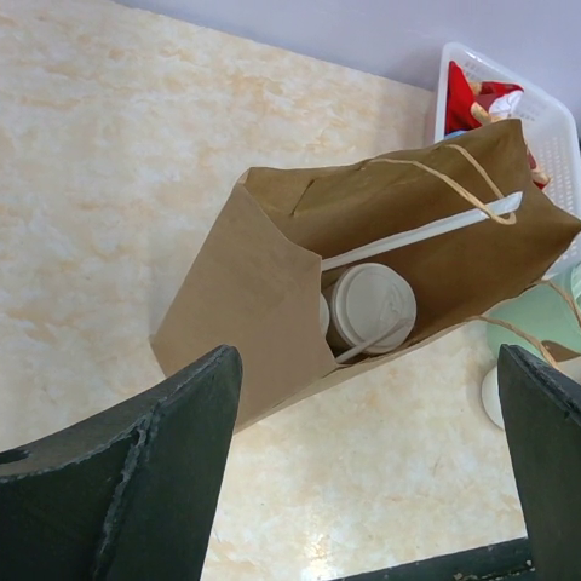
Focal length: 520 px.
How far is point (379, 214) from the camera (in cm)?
41.2
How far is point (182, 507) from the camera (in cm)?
10.4
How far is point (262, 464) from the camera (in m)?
0.52
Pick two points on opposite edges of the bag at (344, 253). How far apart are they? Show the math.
True span ≈ 36.8 cm
Edge pixels: (152, 341), (530, 169)
Span in the image = sqrt((530 - 152)^2 + (341 - 169)^2) = 415 px
